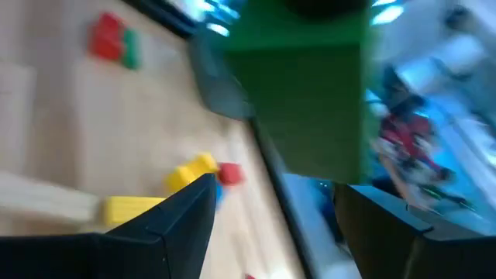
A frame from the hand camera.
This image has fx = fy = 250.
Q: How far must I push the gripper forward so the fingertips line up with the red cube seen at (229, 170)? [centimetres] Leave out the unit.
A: 23.4
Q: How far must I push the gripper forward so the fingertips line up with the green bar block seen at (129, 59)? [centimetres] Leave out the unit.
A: 26.1
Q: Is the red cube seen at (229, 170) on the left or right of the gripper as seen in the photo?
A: left
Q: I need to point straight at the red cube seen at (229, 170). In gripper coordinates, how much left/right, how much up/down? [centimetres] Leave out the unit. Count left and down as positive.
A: (4.5, 11.5)
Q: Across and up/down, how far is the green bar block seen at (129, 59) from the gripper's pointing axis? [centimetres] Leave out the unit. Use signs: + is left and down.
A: (17.8, -3.8)
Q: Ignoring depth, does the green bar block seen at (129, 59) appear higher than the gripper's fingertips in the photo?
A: yes
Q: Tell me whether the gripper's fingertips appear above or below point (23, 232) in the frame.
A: above
